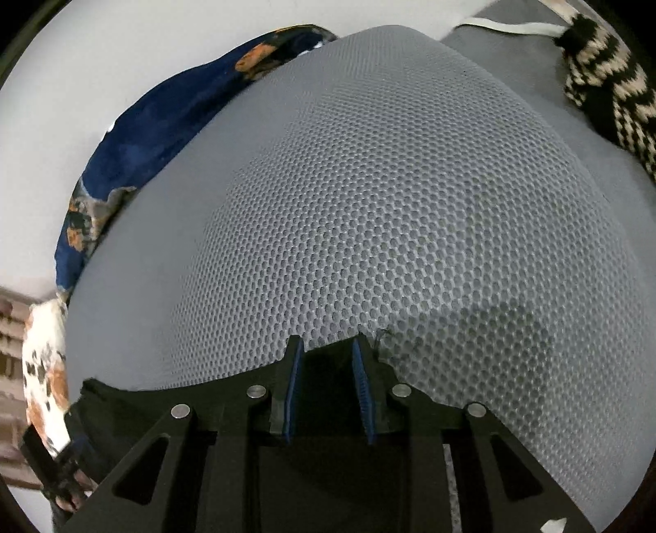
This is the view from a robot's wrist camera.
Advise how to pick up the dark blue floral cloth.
Pinch a loose fold and lift gently
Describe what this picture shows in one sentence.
A robot gripper's black jaws are in front of a large padded grey mesh surface, with a dark blue floral cloth along its left edge and a black and cream zigzag-patterned fabric at the top right.
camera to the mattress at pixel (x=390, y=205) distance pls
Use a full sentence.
Seen from the camera, the mattress at pixel (x=390, y=205) lies at a depth of 15cm.
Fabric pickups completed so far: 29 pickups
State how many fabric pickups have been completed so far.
29 pickups
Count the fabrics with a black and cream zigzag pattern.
One
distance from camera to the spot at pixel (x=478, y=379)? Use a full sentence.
The camera sees the spot at pixel (x=478, y=379) at a depth of 11cm.
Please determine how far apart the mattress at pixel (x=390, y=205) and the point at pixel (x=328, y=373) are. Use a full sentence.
As the crow flies, the mattress at pixel (x=390, y=205) to the point at pixel (x=328, y=373) is 11cm.
